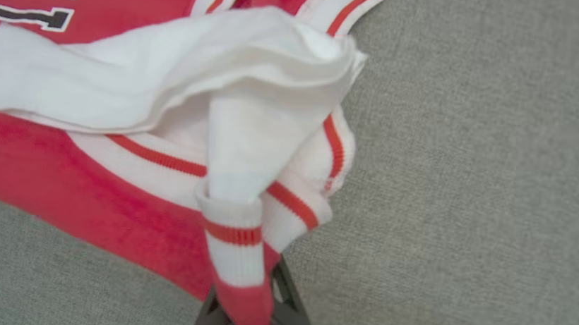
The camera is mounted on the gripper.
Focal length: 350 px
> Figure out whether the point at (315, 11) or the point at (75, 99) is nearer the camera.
Going with the point at (75, 99).
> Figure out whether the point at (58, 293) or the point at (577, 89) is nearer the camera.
Going with the point at (58, 293).
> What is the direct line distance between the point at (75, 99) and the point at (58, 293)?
roughly 96 millimeters
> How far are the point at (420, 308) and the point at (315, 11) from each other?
That's roughly 145 millimeters.
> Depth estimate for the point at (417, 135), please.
181 millimeters from the camera.
